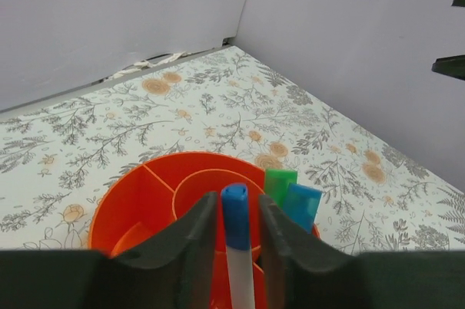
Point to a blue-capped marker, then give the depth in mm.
(301, 205), 208 millimeters
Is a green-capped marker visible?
yes
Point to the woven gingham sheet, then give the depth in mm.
can't see any woven gingham sheet
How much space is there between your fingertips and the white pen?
roughly 40 millimeters
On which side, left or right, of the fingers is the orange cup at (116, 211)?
left
